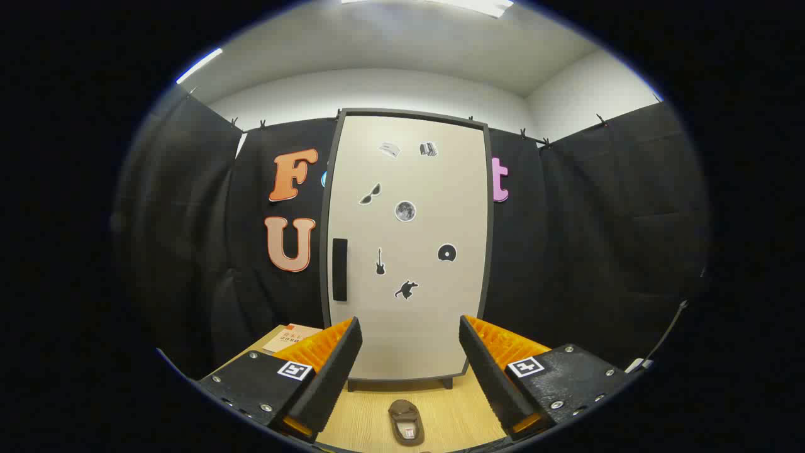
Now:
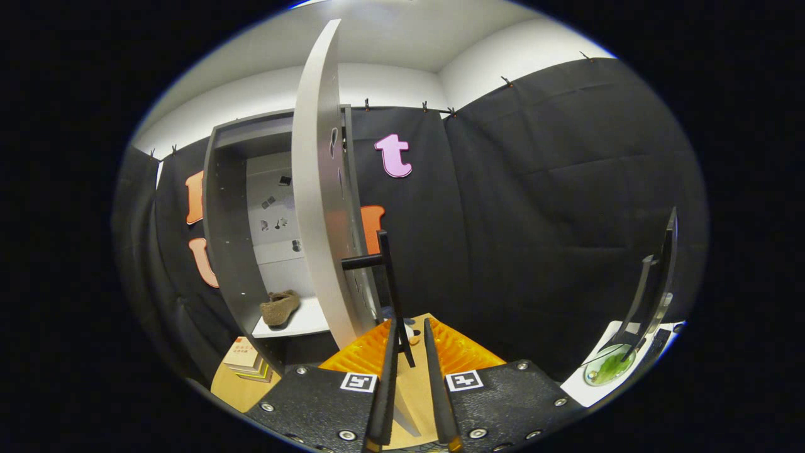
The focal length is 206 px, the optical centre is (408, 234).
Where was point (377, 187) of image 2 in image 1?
hidden
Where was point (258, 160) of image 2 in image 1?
hidden
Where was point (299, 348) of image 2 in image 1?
hidden
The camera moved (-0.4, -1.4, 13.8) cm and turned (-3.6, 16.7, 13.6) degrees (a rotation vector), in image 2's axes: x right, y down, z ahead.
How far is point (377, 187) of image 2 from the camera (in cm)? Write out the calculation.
Same point in image 1: hidden, so can't triangulate
Depth ≈ 83.6 cm
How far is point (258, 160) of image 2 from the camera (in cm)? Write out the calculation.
Same point in image 1: hidden, so can't triangulate
Depth ≈ 57.0 cm
